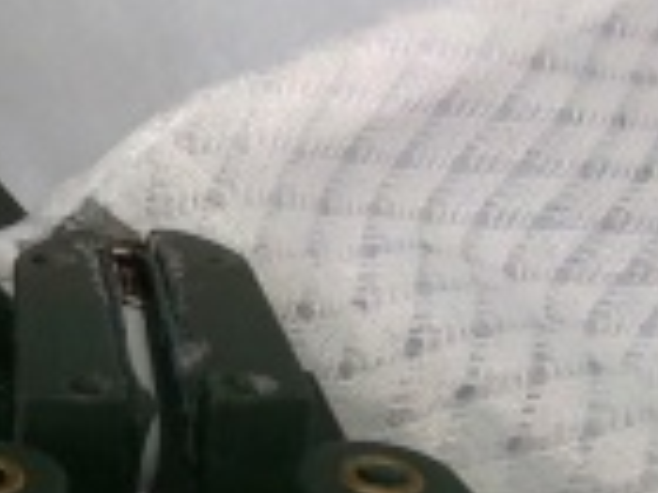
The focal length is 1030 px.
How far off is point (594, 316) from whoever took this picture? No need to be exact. 15 centimeters, roughly.
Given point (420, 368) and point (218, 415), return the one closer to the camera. The closer one is point (218, 415).
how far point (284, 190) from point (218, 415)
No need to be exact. Best guess: 6 centimeters.
